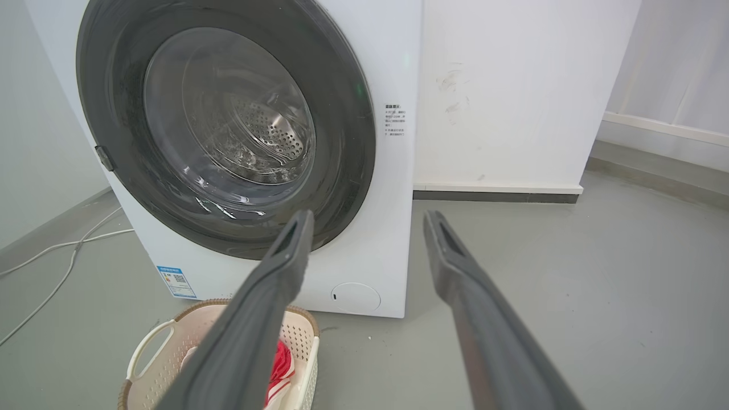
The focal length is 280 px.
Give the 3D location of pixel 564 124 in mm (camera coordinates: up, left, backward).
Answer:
(264, -684, -936)

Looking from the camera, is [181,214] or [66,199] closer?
[181,214]

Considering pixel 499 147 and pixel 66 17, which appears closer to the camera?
pixel 66 17

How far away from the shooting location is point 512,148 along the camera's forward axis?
100.7cm

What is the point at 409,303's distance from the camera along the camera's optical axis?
743 millimetres

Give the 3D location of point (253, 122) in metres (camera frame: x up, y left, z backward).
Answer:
(0.146, 0.195, -0.513)

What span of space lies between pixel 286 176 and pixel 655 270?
104.8 cm

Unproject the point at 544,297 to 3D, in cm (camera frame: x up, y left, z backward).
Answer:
(-25.1, -48.4, -73.4)

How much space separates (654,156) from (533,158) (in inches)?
30.40

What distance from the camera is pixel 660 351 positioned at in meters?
0.586

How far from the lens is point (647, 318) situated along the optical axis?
656 mm

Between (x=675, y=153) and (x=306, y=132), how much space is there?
5.513 feet

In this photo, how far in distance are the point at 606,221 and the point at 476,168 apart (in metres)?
0.483

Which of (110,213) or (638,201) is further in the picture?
(110,213)

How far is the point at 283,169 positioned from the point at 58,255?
108.4 centimetres

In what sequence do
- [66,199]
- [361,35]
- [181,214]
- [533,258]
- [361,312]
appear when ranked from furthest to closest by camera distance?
[66,199] > [533,258] > [361,312] > [181,214] > [361,35]

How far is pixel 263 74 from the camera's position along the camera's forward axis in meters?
0.443

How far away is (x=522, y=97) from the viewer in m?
0.913

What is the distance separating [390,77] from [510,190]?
878mm

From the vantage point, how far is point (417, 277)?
816mm

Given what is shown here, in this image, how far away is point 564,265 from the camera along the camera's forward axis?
0.825 m

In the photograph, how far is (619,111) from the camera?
1.264 metres

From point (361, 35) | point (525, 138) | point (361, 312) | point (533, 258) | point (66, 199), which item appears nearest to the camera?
point (361, 35)
